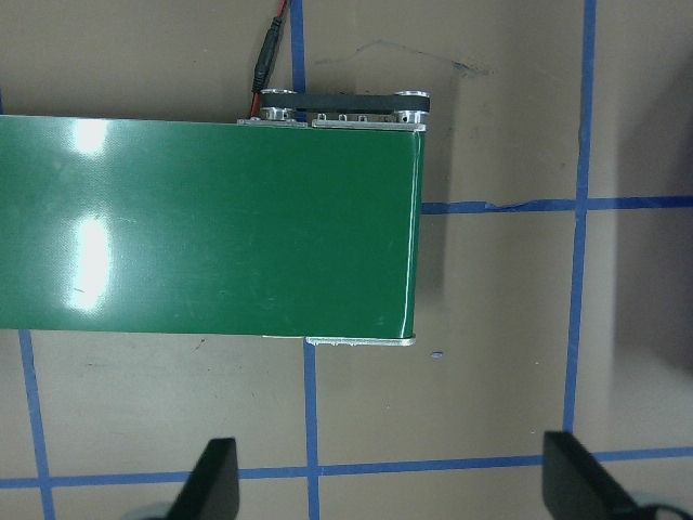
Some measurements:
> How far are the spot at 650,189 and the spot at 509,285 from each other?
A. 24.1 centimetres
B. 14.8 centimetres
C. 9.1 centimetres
B
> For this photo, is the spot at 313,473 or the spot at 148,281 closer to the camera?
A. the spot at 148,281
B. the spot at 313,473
A
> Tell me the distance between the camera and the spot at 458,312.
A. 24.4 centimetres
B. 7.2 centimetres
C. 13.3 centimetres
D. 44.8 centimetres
D
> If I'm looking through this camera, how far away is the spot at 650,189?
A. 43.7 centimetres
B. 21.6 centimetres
A
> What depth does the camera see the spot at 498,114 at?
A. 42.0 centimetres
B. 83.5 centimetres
A
